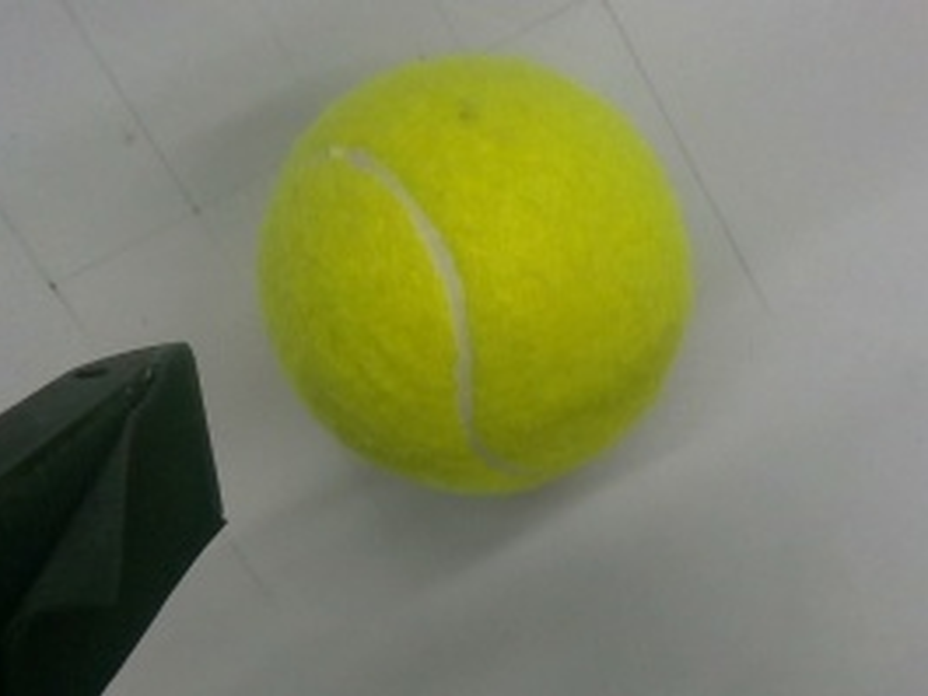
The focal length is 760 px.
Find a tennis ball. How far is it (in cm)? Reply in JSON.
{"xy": [474, 271], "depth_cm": 9.1}
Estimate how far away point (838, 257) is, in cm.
16.6
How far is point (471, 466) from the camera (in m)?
0.10
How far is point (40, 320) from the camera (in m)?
0.14
